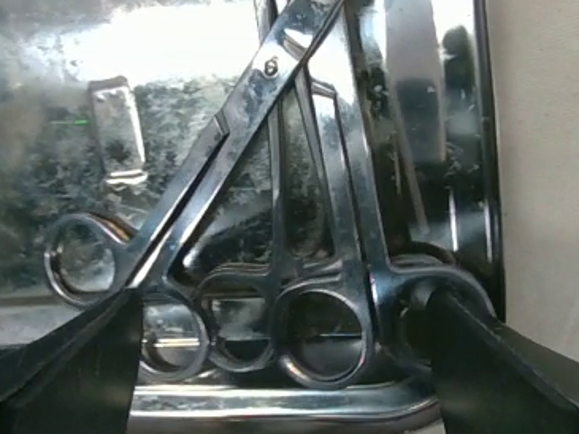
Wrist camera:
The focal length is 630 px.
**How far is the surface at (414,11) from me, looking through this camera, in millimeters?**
132 mm, roughly.

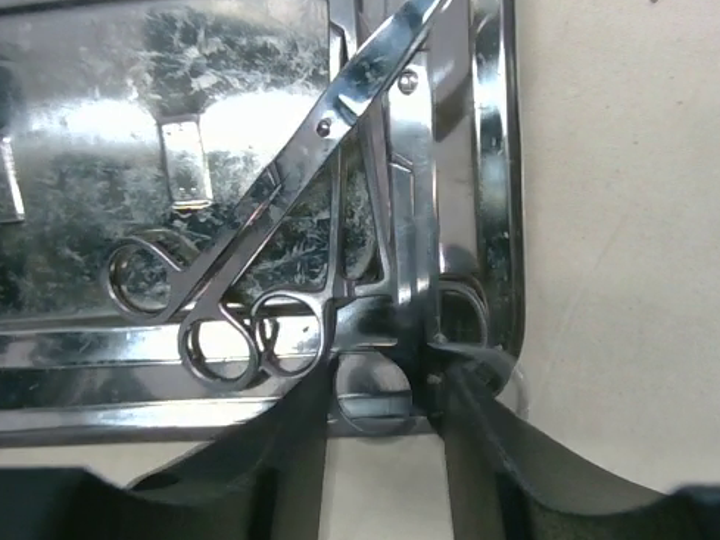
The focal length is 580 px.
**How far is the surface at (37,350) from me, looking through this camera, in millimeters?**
174 mm, roughly.

